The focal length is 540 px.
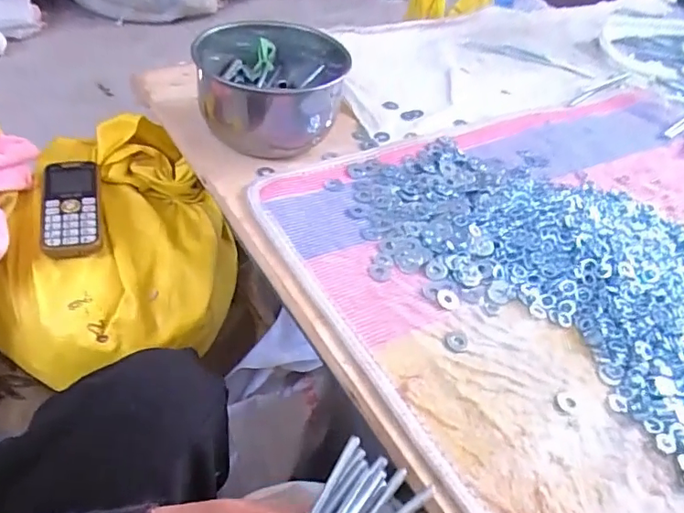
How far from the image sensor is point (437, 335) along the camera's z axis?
0.445 m

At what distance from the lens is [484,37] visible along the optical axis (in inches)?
37.64

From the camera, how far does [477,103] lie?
2.503 ft

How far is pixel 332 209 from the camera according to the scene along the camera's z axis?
1.746 feet

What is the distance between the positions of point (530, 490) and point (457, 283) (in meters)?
0.183

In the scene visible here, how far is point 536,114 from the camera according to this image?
75.9 cm

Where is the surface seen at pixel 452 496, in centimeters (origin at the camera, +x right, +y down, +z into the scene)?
(7.0, 15.6, 35.6)

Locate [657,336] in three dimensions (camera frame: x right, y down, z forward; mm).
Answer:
(253, 65, 461)

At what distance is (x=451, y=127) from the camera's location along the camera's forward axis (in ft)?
2.300

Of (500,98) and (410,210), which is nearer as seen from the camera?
(410,210)

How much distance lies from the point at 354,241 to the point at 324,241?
2.9 cm

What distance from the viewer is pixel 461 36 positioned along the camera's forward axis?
93.3cm

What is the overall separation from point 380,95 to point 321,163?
0.179m

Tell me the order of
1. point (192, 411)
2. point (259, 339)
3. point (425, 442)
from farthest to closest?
point (259, 339)
point (192, 411)
point (425, 442)

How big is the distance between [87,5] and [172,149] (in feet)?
4.417

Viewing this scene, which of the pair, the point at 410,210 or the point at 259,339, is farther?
the point at 259,339

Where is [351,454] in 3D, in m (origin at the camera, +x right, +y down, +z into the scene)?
(0.005, 0.121, 0.331)

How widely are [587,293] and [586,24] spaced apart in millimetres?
826

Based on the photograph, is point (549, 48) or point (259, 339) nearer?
point (259, 339)

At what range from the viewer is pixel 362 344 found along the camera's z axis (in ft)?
1.377

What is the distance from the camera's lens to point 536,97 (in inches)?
32.41

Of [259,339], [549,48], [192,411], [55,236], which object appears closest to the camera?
[192,411]

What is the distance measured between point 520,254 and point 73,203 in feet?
1.439
